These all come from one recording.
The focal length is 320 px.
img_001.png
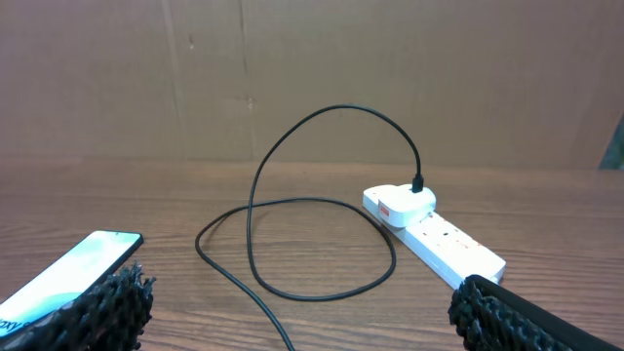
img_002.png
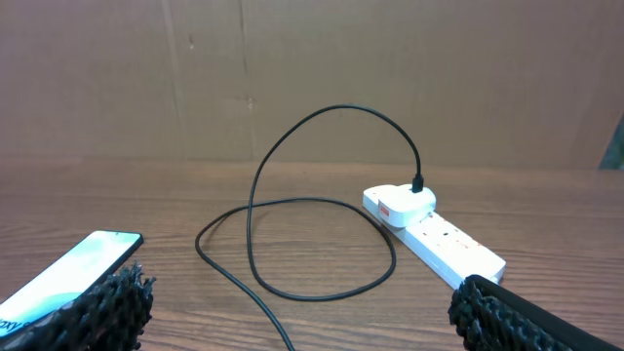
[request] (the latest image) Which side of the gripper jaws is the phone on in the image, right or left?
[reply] left
